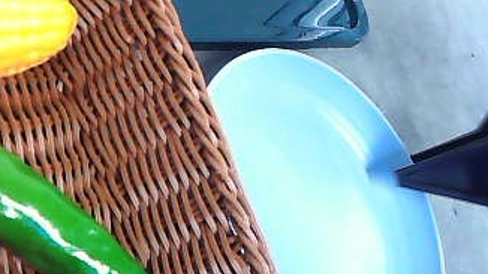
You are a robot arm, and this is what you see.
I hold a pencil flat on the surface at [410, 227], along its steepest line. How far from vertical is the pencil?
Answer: 45 degrees.
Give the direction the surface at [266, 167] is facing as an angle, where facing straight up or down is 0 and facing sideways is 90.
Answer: 1 degree.
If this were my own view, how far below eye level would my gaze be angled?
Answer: 41 degrees.
